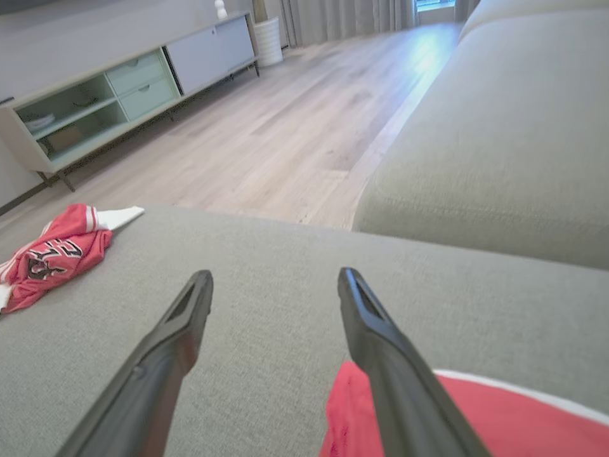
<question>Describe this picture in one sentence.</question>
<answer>A two-fingered gripper is held over a grey upholstered seat with red and white clothing on it, in a room with a wood-look floor and a long low cabinet.</answer>
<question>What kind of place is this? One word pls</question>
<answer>Indoors</answer>
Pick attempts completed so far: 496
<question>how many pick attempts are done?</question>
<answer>496 pick attempts</answer>
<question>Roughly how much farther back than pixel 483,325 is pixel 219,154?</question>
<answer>1.43 m</answer>
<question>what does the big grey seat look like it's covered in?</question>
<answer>Grey woven fabric</answer>
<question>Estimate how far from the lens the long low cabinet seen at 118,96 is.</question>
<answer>1.83 m</answer>
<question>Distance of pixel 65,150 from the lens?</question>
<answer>1.73 m</answer>
